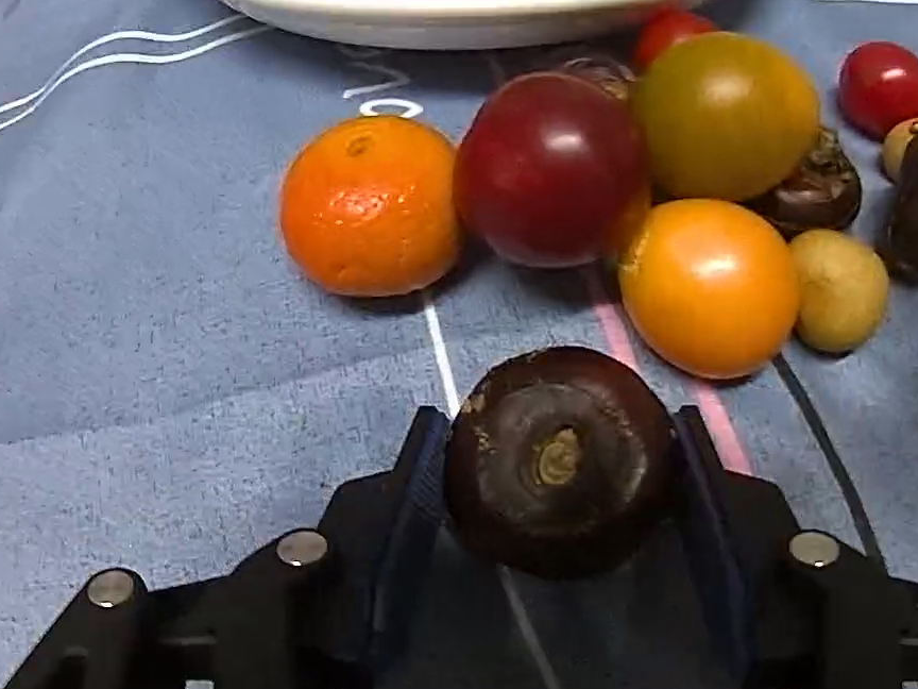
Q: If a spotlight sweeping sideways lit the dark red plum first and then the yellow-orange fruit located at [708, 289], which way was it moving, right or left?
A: right
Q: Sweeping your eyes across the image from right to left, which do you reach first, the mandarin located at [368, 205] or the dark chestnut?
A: the dark chestnut
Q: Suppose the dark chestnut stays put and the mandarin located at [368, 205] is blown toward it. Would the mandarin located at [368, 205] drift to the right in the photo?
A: yes
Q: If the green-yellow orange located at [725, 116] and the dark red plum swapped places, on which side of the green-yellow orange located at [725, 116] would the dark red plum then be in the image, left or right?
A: right
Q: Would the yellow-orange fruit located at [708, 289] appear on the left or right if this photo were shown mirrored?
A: left
